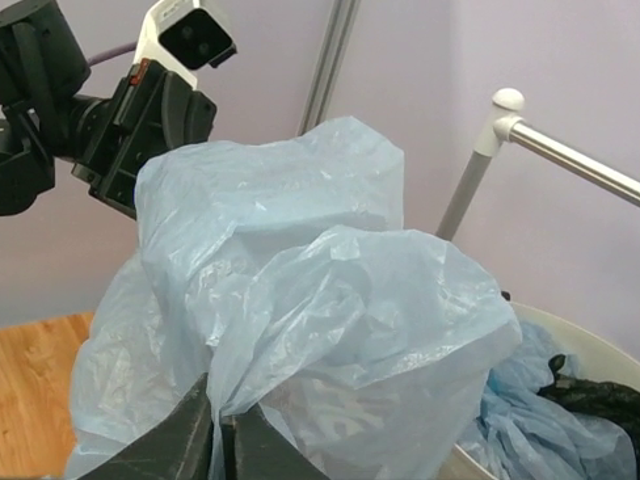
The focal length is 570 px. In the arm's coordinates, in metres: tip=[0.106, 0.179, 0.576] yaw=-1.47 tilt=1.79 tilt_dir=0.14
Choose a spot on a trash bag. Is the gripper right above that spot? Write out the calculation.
Trash bag: pixel (341, 321)
Going straight down, the gripper lands at: (222, 385)
Error right in the picture ≈ 0.024 m
Error up in the picture ≈ 0.000 m
Picture right, in the arm's axes = (cos(yaw), sin(yaw)) = (cos(-1.47), sin(-1.47)) = (0.101, -0.995)
Picture up, in the arm's axes = (-sin(yaw), cos(yaw)) = (0.995, 0.101)
Move = error right × picture right + error up × picture up = 0.024 × (0.101, -0.995) + 0.000 × (0.995, 0.101) = (0.002, -0.024) m
New position = tip + move = (0.106, 0.179) + (0.002, -0.024) = (0.108, 0.155) m
Distance to move = √(0.002² + (-0.024)²) = 0.024 m
Lined up (within 0.02 m)? 0.024 ≥ 0.02, so no
